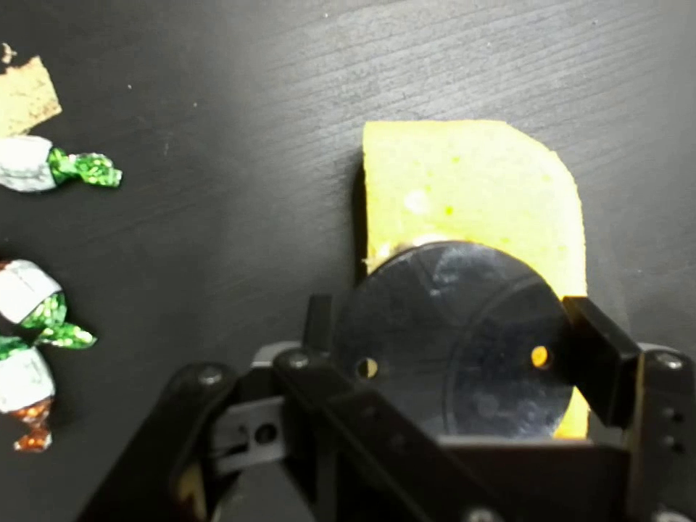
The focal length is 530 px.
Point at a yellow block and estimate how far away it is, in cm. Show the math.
Position in the image: (467, 182)
Endpoints: (367, 209), (580, 209)
Apparent span = 580 - 367 = 213 px
True span ≈ 7.5 cm
Distance from the camera = focal length * true span / apparent span = 530 * 7.5 / 213 = 18.7 cm
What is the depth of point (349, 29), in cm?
22.6
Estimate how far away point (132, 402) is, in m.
0.23
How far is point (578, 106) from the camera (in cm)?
23.2
